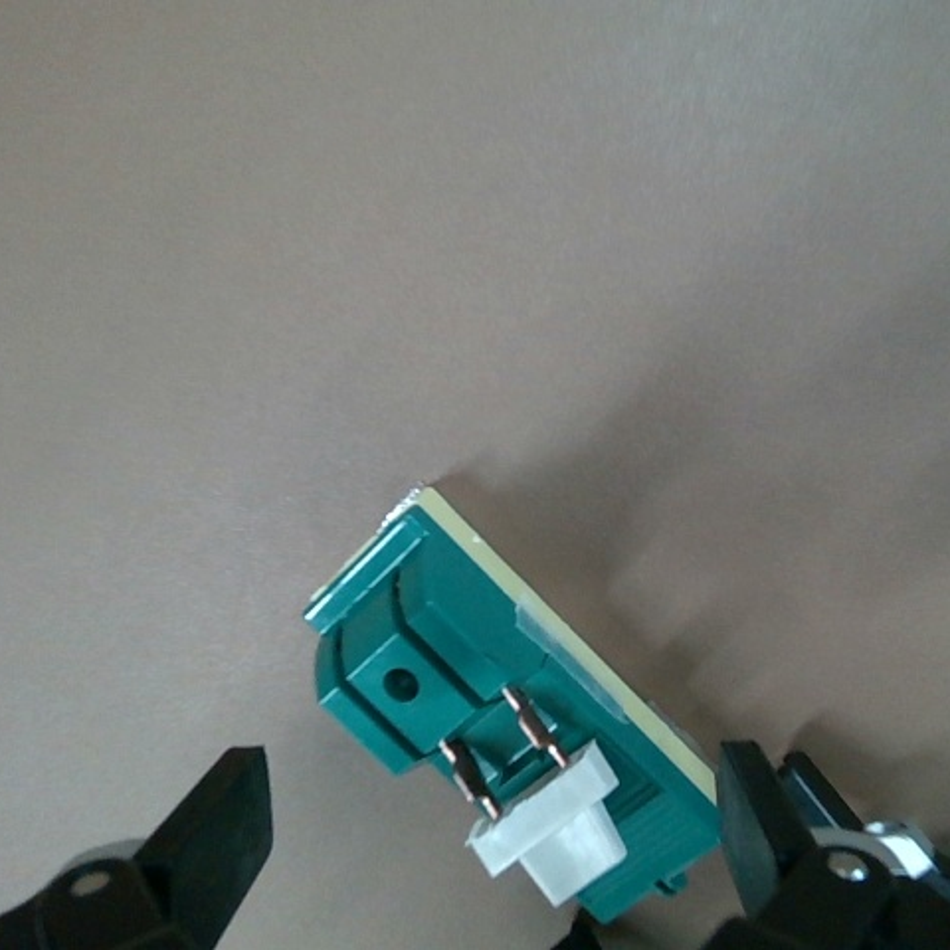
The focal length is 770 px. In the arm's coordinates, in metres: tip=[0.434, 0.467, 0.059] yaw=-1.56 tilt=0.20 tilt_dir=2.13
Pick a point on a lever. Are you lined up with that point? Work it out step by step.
Lever: pixel (493, 842)
Spot straight below the gripper: (516, 706)
Gap right in the picture ≈ -0.003 m
Gap up in the picture ≈ -0.030 m
Picture right, in the arm's axes = (cos(yaw), sin(yaw)) = (cos(-1.56), sin(-1.56)) = (0.011, -1.000)
Picture up, in the arm's axes = (-sin(yaw), cos(yaw)) = (1.000, 0.011)
Move = gap right × picture right + gap up × picture up = -0.003 × (0.011, -1.000) + (-0.030) × (1.000, 0.011) = (-0.030, 0.003) m
Goal = tip + move = (0.434, 0.467) + (-0.030, 0.003) = (0.404, 0.470) m
Length of the move = √((-0.030)² + 0.003²) = 0.030 m
Lined up (within 0.02 m)? 0.030 ≥ 0.02, so no
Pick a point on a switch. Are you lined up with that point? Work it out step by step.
Switch: pixel (430, 656)
Spot straight below the gripper: (516, 706)
Gap right in the picture ≈ -0.018 m
Gap up in the picture ≈ 0.015 m
Picture right, in the arm's axes = (cos(yaw), sin(yaw)) = (cos(-1.56), sin(-1.56)) = (0.011, -1.000)
Picture up, in the arm's axes = (-sin(yaw), cos(yaw)) = (1.000, 0.011)
Move = gap right × picture right + gap up × picture up = -0.018 × (0.011, -1.000) + 0.015 × (1.000, 0.011) = (0.015, 0.018) m
Goal = tip + move = (0.434, 0.467) + (0.015, 0.018) = (0.449, 0.485) m
Length of the move = √(0.015² + 0.018²) = 0.023 m
Lined up (within 0.02 m)? 0.023 ≥ 0.02, so no
